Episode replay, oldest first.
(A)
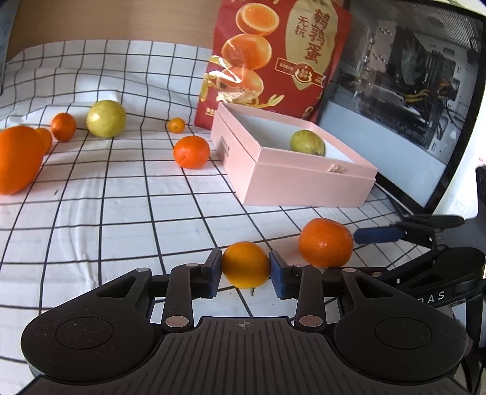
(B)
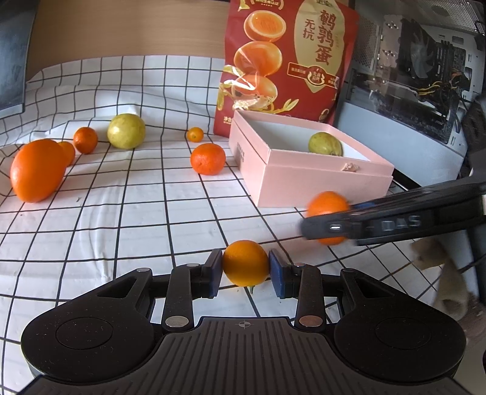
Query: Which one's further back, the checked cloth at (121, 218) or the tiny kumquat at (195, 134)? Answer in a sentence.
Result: When the checked cloth at (121, 218) and the tiny kumquat at (195, 134) are compared by camera distance, the farther is the tiny kumquat.
